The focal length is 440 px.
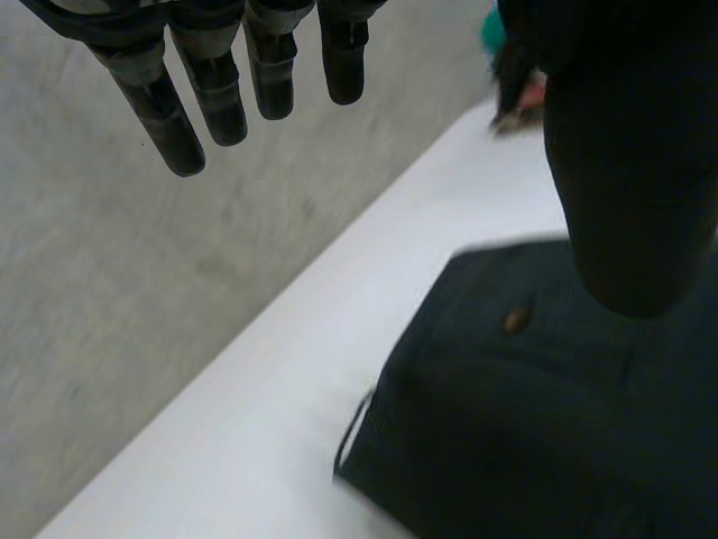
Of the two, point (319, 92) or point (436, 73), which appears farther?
point (436, 73)

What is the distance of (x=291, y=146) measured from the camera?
0.71 metres

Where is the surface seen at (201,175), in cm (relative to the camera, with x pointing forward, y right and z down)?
(63.7, -23.0, -14.2)

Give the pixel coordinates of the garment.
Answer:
(527, 417)

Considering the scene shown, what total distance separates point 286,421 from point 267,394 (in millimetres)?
70

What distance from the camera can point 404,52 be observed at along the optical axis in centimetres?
83.3

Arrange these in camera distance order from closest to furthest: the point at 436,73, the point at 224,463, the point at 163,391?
the point at 224,463
the point at 163,391
the point at 436,73

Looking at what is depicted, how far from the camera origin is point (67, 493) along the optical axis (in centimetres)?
56.1

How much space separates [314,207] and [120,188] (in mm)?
290

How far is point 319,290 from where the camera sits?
624mm

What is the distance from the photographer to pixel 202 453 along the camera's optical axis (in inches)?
18.27

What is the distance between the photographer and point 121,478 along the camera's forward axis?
20.70 inches

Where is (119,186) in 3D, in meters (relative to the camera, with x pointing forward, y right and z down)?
(0.579, -0.319, -0.114)

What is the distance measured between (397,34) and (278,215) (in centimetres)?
42.5

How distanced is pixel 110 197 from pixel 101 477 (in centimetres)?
36.5

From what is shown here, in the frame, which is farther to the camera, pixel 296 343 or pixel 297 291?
pixel 297 291

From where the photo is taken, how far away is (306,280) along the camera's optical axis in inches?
27.16

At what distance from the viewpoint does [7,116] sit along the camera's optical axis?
512 millimetres
